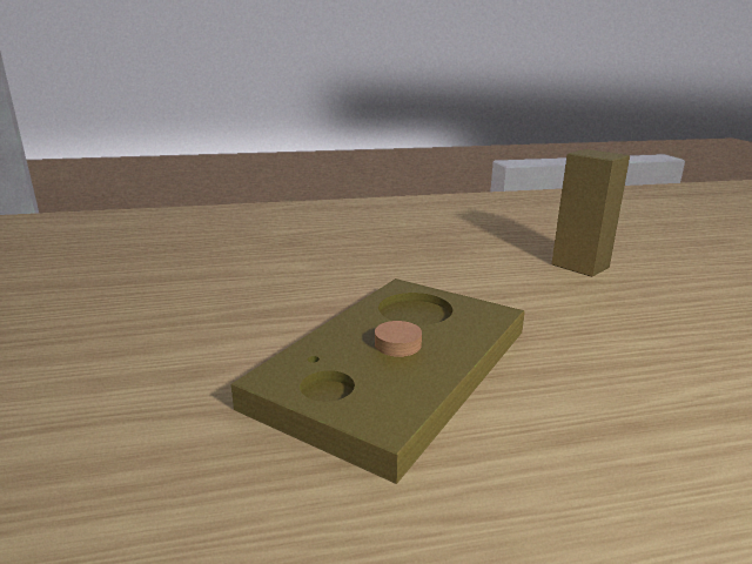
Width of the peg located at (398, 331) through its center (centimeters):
2.4
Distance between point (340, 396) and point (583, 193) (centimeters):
24.6
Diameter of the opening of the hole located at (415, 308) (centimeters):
4.3
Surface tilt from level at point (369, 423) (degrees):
0
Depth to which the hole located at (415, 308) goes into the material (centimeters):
0.6
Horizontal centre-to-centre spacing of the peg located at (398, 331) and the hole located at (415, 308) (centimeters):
4.5
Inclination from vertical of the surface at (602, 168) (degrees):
0
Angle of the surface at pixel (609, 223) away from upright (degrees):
0
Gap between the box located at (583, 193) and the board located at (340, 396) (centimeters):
11.2
